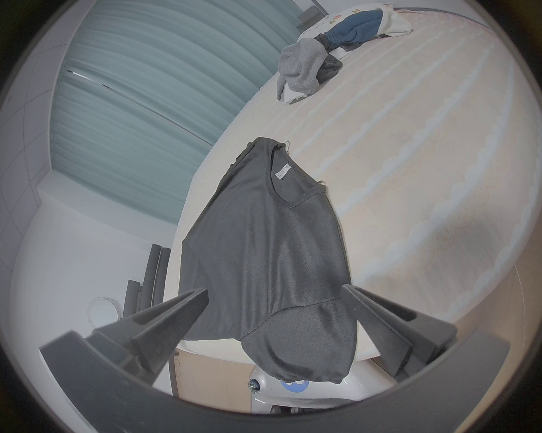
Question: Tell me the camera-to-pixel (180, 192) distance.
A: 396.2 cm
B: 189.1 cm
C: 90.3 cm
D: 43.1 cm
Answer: B

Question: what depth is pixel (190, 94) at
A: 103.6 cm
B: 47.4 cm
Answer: A

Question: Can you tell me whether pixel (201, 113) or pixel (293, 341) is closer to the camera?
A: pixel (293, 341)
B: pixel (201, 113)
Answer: A

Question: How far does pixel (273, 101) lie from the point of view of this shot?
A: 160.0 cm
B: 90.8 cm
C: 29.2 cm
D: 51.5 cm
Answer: D

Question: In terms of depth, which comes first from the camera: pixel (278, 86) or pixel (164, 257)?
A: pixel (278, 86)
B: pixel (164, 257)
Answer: A

